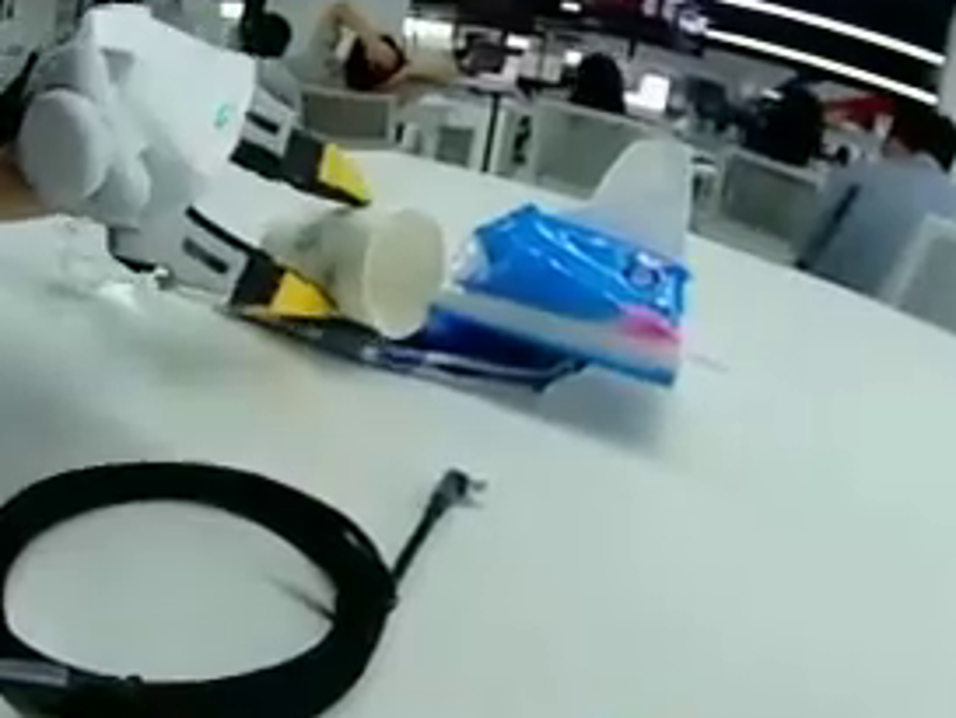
The span of the cup along its longest direction is 8.5 cm.
The cup is roughly 5.1 cm across.
